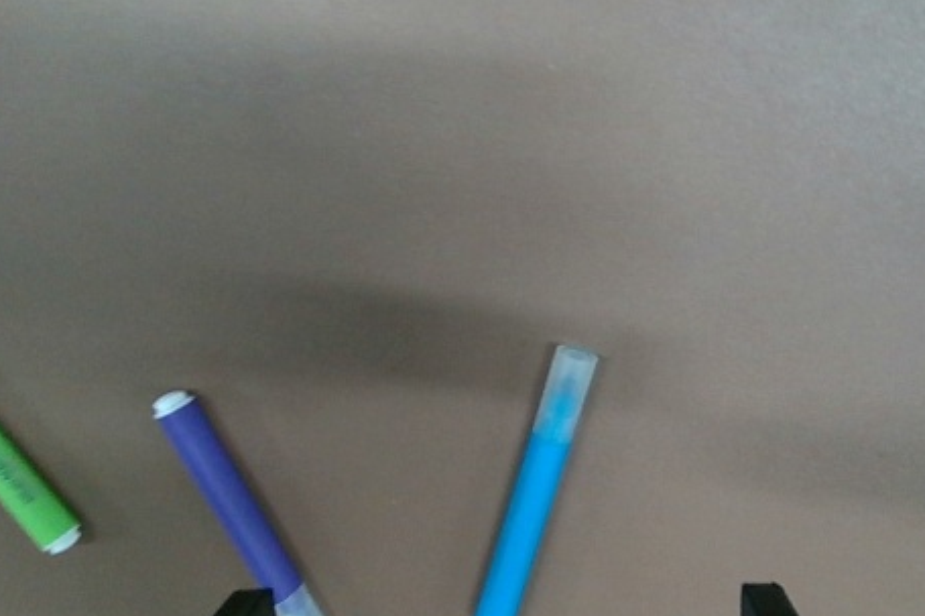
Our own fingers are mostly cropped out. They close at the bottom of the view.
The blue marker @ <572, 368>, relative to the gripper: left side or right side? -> Right
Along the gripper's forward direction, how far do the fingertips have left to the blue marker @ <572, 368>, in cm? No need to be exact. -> Around 13 cm
